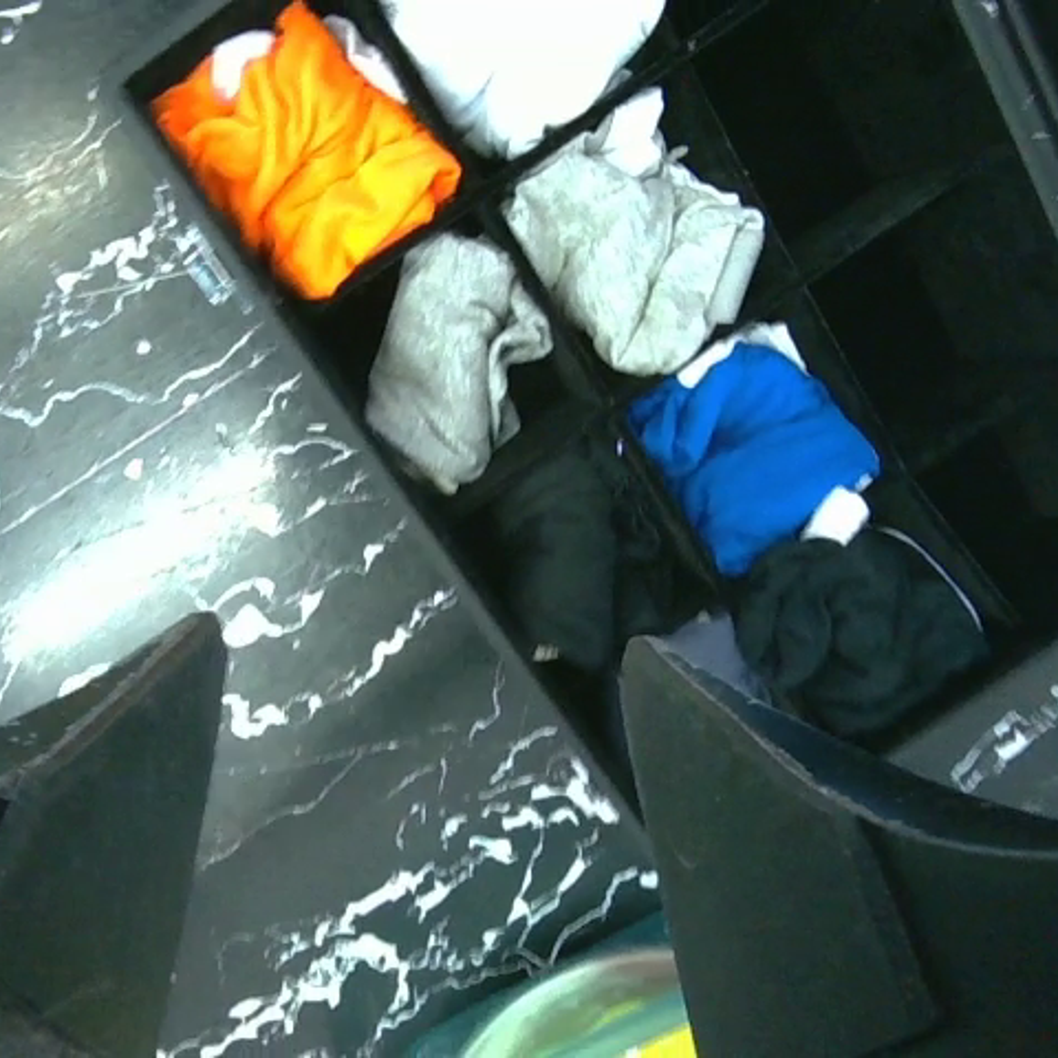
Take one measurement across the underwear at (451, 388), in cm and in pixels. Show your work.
True size ≈ 8.3 cm
Endpoints: (425, 478), (494, 247)
Size in pixels = √((494 - 425)² + (478 - 247)²) = 241 px
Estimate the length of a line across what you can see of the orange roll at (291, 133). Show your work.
True size ≈ 7.9 cm
Endpoints: (217, 49), (392, 247)
Size in pixels = √((392 - 217)² + (247 - 49)²) = 264 px
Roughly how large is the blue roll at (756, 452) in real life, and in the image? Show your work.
True size ≈ 7.2 cm
Endpoints: (692, 362), (808, 526)
Size in pixels = √((808 - 692)² + (526 - 362)²) = 201 px
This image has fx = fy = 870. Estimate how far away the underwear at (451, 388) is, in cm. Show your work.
Distance = focal length × true size / size in pixels = 870 × 8.3 / 241 = 30.0 cm
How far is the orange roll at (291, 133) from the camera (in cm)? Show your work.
Distance = focal length × true size / size in pixels = 870 × 7.9 / 264 = 26.0 cm
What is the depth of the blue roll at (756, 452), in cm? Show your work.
Distance = focal length × true size / size in pixels = 870 × 7.2 / 201 = 31.2 cm
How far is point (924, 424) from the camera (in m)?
0.33
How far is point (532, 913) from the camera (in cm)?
41.5
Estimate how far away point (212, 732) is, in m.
0.15
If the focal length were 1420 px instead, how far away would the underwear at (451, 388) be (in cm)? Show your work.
Distance = focal length × true size / size in pixels = 1420 × 8.3 / 241 = 48.9 cm
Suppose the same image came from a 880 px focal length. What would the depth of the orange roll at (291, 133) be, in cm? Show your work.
Distance = focal length × true size / size in pixels = 880 × 7.9 / 264 = 26.3 cm
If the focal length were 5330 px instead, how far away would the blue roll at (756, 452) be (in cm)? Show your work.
Distance = focal length × true size / size in pixels = 5330 × 7.2 / 201 = 190.9 cm
